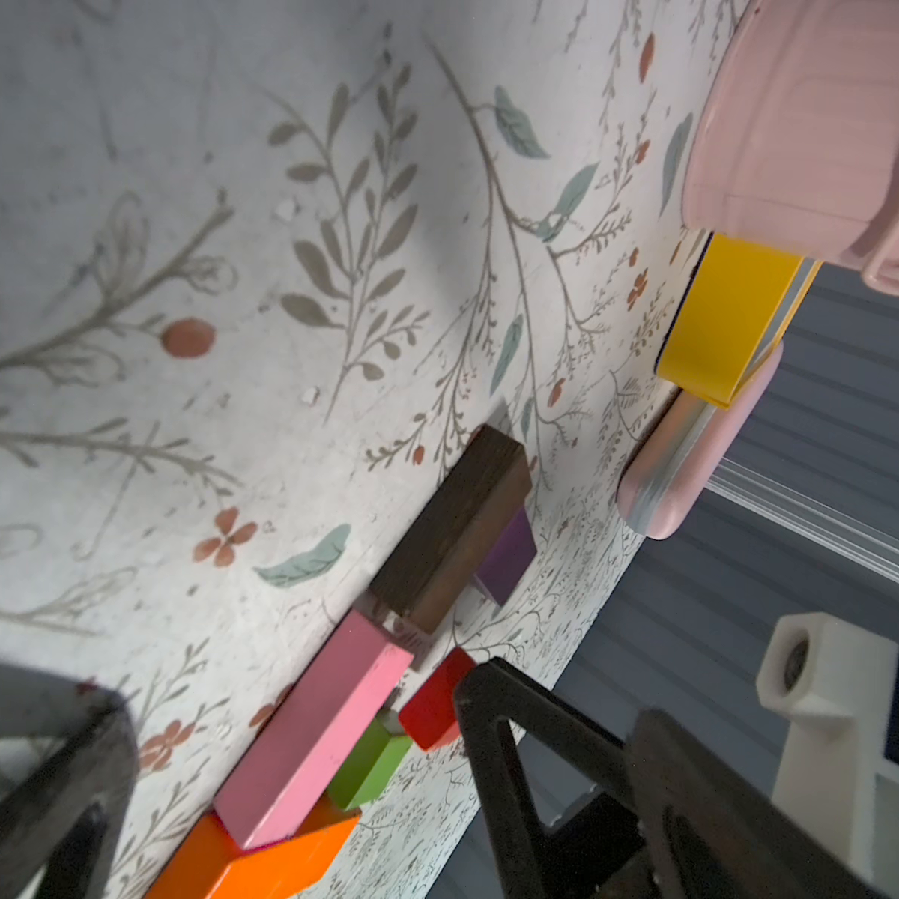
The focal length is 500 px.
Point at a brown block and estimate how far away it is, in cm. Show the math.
Pixel: (448, 541)
Edges: (397, 614), (517, 442)
Apparent size = sqrt((517 - 397)^2 + (614 - 442)^2) = 210 px
True size: about 5.9 cm
Distance from the camera = focal length * true size / apparent size = 500 * 5.9 / 210 = 14.0 cm
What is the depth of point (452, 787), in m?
0.43
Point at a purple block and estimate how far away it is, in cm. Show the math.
Pixel: (508, 560)
Edges: (486, 594), (530, 527)
Apparent size = sqrt((530 - 486)^2 + (594 - 527)^2) = 80 px
True size: about 2.9 cm
Distance from the camera = focal length * true size / apparent size = 500 * 2.9 / 80 = 18.1 cm
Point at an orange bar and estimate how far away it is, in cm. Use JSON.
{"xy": [208, 869], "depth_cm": 12.8}
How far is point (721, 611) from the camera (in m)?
0.72
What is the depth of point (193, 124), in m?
0.06
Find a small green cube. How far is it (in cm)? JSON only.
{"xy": [358, 784], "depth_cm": 17.8}
